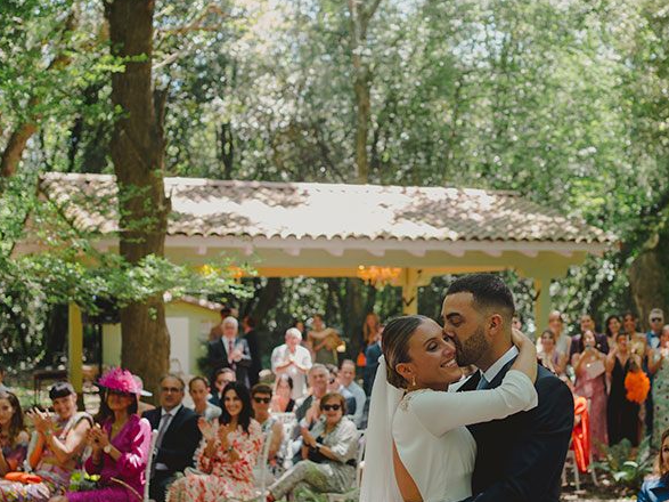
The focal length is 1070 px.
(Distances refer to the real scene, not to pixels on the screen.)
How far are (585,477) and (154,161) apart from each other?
5.86m

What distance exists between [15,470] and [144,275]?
2045mm

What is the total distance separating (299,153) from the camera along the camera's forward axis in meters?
28.2

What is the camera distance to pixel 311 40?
27.6 m

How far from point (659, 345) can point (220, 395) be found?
5.90m

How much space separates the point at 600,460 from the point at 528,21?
646 inches

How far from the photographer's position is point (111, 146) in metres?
10.8

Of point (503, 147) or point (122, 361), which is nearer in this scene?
point (122, 361)

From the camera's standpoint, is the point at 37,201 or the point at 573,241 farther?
the point at 573,241

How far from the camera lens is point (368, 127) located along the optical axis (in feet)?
85.4

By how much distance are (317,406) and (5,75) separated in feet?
12.2

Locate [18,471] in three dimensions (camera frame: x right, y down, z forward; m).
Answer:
(-2.44, 1.71, 8.48)

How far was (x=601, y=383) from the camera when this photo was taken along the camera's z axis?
11718mm

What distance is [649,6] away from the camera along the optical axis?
23.5m

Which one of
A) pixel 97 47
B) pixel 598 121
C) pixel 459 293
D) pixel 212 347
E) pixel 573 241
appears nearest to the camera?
pixel 459 293

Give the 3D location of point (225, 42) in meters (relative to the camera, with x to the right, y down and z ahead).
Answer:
(-2.65, -5.06, 26.34)

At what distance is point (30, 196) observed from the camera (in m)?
9.90

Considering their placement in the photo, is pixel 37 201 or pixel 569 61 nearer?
pixel 37 201

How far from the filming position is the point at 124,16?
10.7 m

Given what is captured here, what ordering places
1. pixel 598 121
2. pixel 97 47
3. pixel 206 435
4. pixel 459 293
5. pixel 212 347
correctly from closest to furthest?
pixel 459 293
pixel 206 435
pixel 97 47
pixel 212 347
pixel 598 121

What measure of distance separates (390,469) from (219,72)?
81.7ft

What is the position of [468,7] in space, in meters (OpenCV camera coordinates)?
(3.27, -5.92, 25.97)

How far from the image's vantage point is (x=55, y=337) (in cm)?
2779
